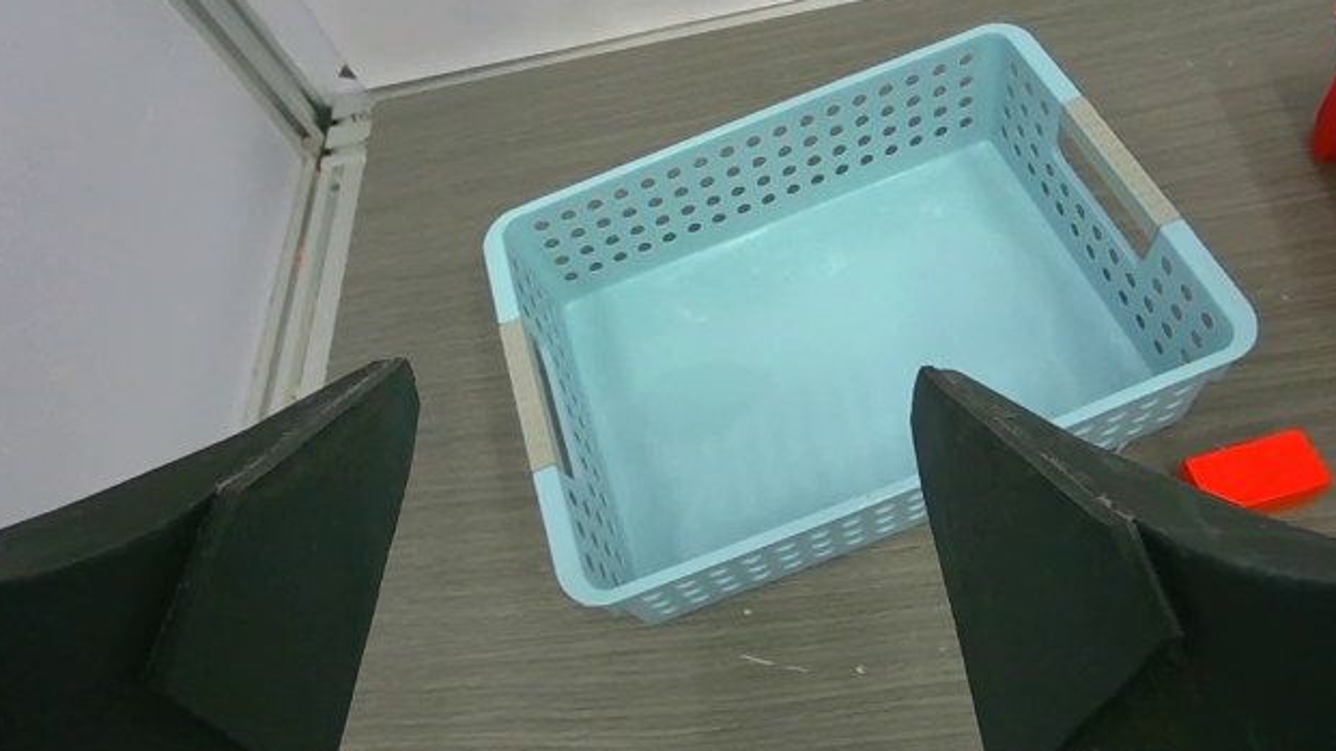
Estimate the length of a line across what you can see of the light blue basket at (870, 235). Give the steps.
True size ~ 29.6 cm
Edges: (525, 439), (1161, 193)
Size in pixels = sqrt((1161 - 525)**2 + (439 - 193)**2) = 682 px
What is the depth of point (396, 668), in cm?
45.0
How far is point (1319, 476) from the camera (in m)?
0.379
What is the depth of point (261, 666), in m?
0.095
